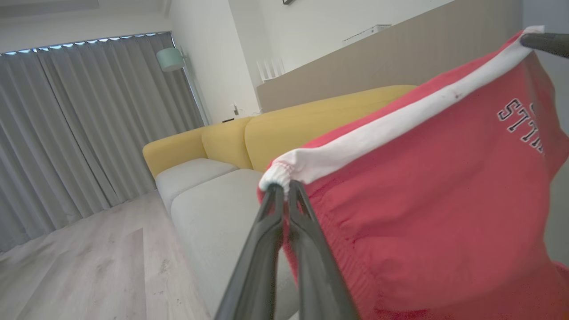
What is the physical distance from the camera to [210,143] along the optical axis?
2.238 meters

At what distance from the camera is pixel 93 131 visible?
104.17 inches

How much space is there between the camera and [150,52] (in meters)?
2.915

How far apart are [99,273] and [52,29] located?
286.9cm

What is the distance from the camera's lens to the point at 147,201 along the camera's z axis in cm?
261.4

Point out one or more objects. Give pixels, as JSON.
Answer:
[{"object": "waistband", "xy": [356, 146]}]

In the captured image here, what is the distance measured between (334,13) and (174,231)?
6.064 ft

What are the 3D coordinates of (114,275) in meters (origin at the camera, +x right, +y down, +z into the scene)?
(-1.047, 0.653, 1.293)

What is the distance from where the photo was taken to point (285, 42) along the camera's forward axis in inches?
65.62

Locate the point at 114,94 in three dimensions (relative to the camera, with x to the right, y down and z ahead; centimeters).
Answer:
(-219.8, -98.3, 273.2)

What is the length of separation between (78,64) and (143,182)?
5.334 ft

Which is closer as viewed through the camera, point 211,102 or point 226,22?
point 226,22

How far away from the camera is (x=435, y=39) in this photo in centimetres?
71.4

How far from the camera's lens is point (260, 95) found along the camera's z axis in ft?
5.760

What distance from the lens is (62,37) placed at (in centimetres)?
234.3

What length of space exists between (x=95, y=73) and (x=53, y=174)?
134.0 centimetres

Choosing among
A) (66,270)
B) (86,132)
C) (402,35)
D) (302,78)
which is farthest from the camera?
(86,132)

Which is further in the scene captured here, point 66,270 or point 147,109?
point 147,109
